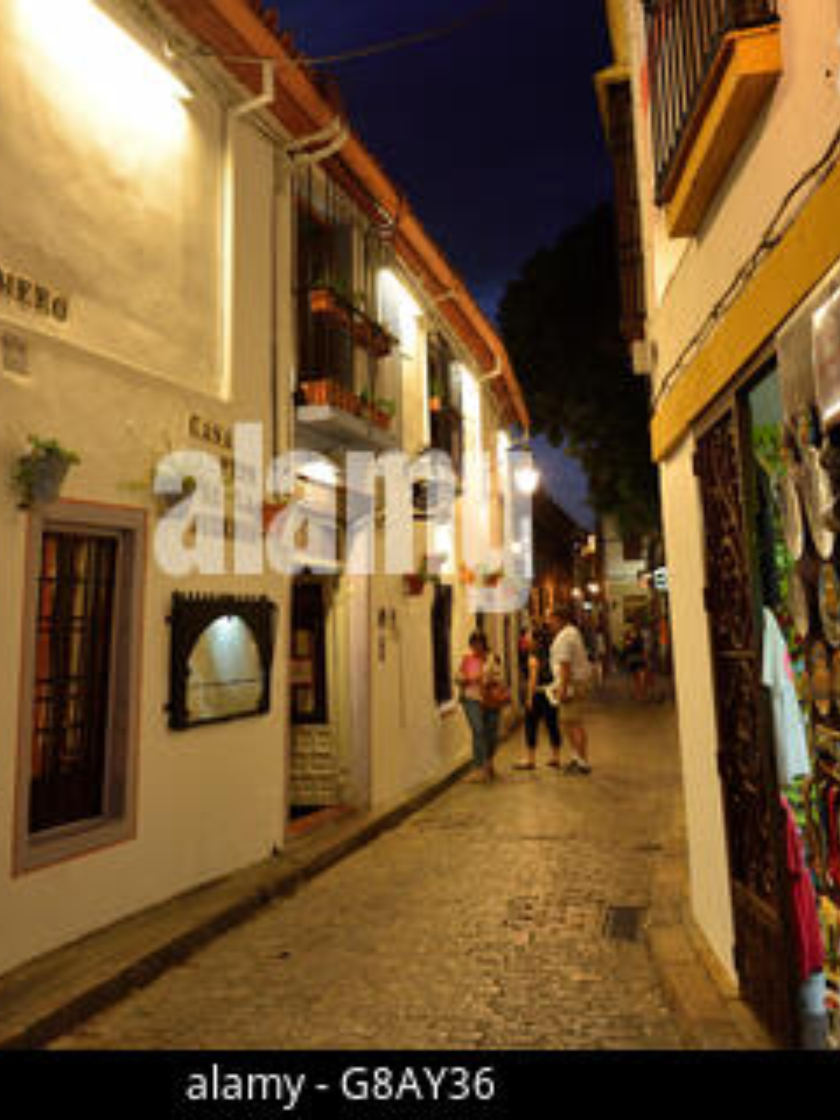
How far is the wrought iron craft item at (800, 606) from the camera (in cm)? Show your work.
Opposite edges: (797, 562), (799, 642)
Physical size ≈ 29.0 cm
Size in the image = √((799 − 797)² + (642 − 562)²) = 80 px
Focal length ≈ 900 px
Distance = focal length × physical size / size in the image = 900 × 29.0 / 80 = 326.2 cm
